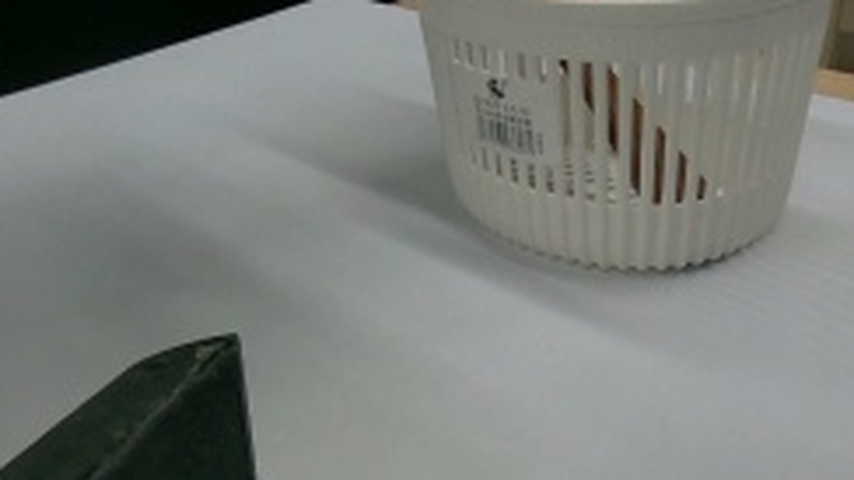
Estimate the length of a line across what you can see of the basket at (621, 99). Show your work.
True size ≈ 13.9 cm
Edge pixels: (443, 130), (815, 63)
Apparent size = sqrt((815 - 443)^2 + (130 - 63)^2) = 378 px
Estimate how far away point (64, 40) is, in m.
0.808
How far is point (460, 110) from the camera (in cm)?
28.8
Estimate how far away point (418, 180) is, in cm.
36.4
